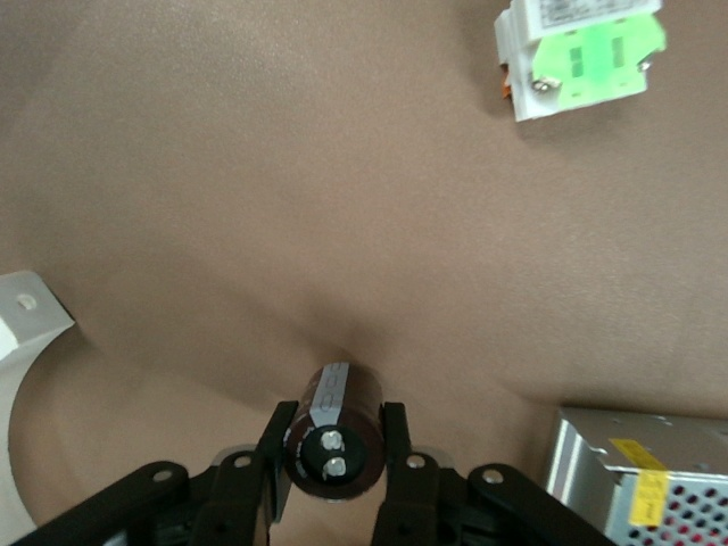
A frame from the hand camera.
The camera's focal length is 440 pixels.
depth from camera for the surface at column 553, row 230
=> 16.1 centimeters
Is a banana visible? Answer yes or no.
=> no
